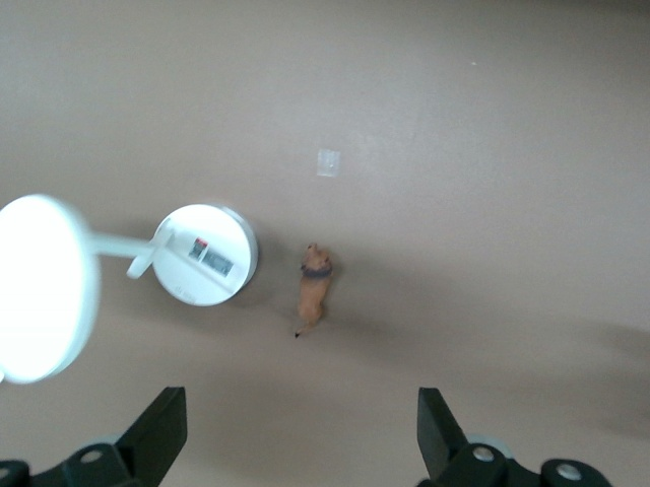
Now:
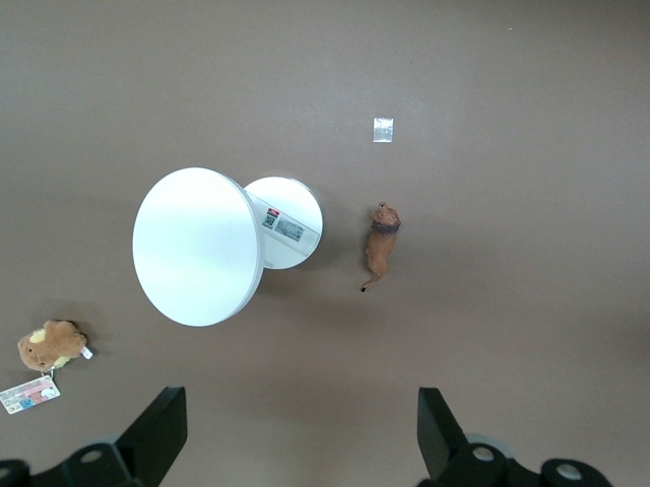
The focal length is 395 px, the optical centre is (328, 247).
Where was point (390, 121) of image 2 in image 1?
[336, 154]
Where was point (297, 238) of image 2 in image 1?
[224, 273]
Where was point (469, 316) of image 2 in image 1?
[415, 375]
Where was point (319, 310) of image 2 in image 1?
[249, 352]
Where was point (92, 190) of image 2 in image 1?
hidden
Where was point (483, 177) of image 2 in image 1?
[437, 222]
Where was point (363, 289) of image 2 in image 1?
[296, 335]
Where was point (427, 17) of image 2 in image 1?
[381, 45]
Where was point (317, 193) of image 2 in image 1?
[253, 225]
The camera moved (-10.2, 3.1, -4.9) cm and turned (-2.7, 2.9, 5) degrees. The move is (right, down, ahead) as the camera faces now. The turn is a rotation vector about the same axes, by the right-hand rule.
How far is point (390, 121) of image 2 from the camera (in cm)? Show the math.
In image 1: (336, 154)
Lens distortion: small
Without the rotation = (336, 154) rotated by (2.7, -2.9, -5) degrees = (307, 135)
Parallax in x = 307 - 390 = -83 px
Pixels from centre = 307 - 328 = -21 px
Depth = (focal length * move right - pixels from centre * move ahead) / parallax = (395 * (-10.2) - (-21) * (-4.9)) / (-83) = (-4029 - 102.9) / (-83) = -4131.9 / (-83) = 49.8 cm
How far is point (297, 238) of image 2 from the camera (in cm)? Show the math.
In image 1: (224, 273)
Lens distortion: small
Without the rotation = (224, 273) rotated by (2.7, -2.9, -5) degrees = (205, 265)
Parallax in x = 205 - 297 = -92 px
Pixels from centre = 205 - 328 = -123 px
Depth = (focal length * move right - pixels from centre * move ahead) / parallax = (395 * (-10.2) - (-123) * (-4.9)) / (-92) = (-4029 - 602.7) / (-92) = -4631.7 / (-92) = 50.3 cm
